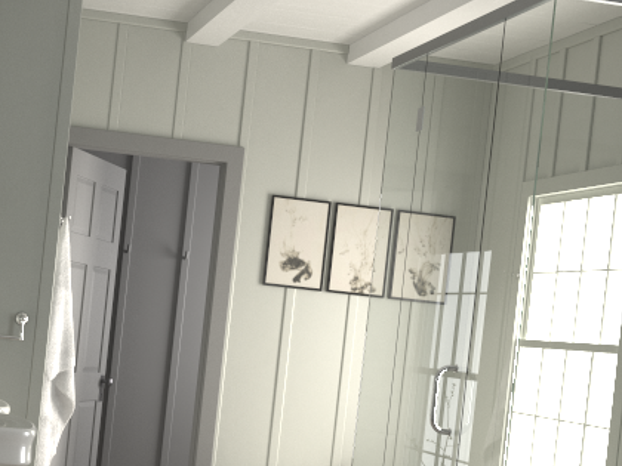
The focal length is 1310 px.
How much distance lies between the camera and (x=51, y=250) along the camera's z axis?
17.7 feet

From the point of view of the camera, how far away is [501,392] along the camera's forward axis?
13.2ft

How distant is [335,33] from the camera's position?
22.0ft

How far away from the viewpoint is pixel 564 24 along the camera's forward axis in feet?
13.4

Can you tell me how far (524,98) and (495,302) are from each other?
0.62 m

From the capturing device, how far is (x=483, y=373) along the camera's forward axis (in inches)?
164

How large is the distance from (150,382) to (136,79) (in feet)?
6.90

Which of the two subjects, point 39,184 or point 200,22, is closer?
point 39,184

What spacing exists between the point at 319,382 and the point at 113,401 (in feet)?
5.10

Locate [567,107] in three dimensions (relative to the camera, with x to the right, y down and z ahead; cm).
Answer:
(73, -36, 407)

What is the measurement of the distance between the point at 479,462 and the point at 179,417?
4034 millimetres

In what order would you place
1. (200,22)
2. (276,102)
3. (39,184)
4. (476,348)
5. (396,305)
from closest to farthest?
(476,348) < (396,305) < (39,184) < (200,22) < (276,102)

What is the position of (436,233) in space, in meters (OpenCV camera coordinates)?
(0.42, 0.00, 4.64)

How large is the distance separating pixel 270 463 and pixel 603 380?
293 centimetres

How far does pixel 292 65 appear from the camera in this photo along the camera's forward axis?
6.85 m

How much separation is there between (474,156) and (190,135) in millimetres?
2510

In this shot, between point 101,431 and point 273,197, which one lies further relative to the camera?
point 101,431

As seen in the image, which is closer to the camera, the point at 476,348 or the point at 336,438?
the point at 476,348

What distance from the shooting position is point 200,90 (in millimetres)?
6693

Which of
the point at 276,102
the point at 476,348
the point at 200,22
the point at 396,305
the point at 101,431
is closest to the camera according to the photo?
the point at 476,348

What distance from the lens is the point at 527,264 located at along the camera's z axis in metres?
4.01

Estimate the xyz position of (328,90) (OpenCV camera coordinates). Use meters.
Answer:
(0.08, -0.72, 6.91)

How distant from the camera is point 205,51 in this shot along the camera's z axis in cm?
671
